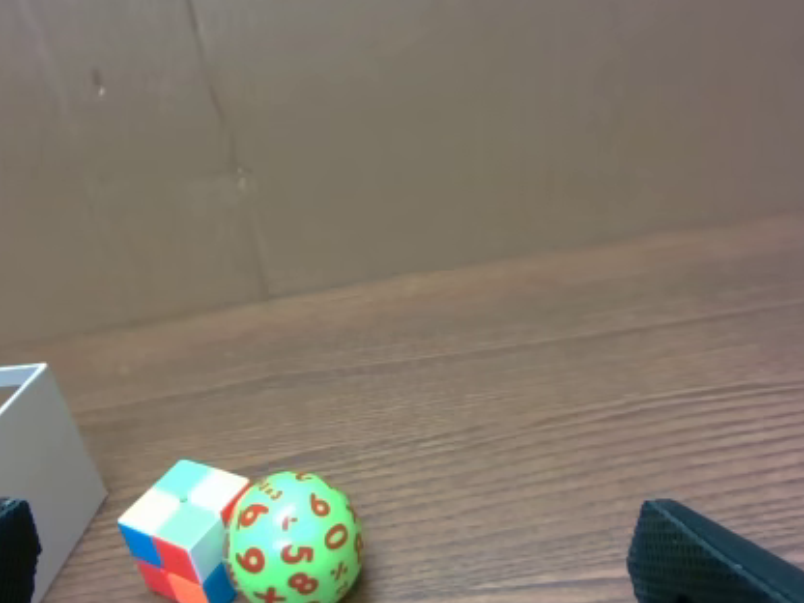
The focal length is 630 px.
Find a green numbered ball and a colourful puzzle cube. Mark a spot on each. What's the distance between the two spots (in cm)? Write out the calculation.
Green numbered ball: at (294, 530), depth ≈ 27.4 cm
Colourful puzzle cube: at (172, 524), depth ≈ 30.4 cm
Gap in the image plane ≈ 6.1 cm
Depth gap = 30.4 − 27.4 = 3.0 cm
Total distance = √(gap in the image plane² + depth gap²) = √(6.1² + 3.0²) = 6.8 cm
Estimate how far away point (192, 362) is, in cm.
56.3
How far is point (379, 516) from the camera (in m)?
0.349
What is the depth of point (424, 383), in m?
0.456
